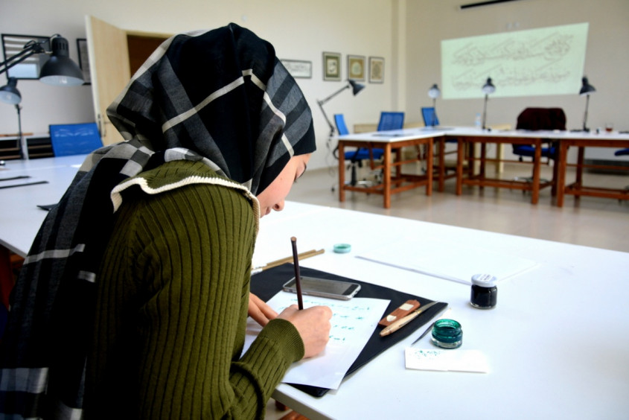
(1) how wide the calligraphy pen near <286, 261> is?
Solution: 0.011 m
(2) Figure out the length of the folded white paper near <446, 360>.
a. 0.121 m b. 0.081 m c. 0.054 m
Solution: a. 0.121 m
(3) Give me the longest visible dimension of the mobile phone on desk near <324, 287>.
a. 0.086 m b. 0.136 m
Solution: b. 0.136 m
